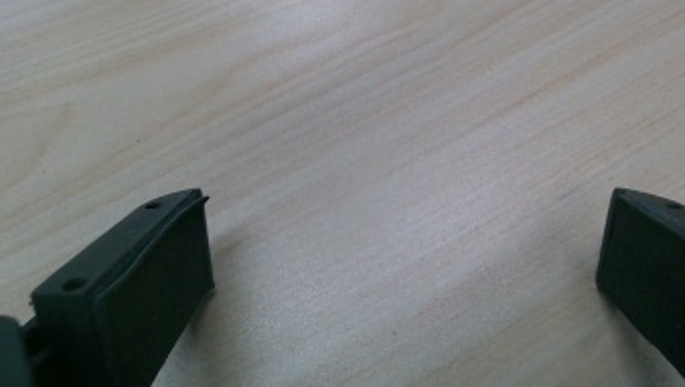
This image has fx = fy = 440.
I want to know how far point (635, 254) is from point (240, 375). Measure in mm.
Around 80 millimeters.
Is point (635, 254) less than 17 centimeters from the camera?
Yes.
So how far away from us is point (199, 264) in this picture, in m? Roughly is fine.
Around 0.09 meters.
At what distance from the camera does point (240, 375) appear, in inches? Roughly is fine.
Around 4 inches.
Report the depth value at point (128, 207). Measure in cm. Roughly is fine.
Around 11 centimeters.
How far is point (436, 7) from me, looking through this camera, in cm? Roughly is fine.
Around 14 centimeters.
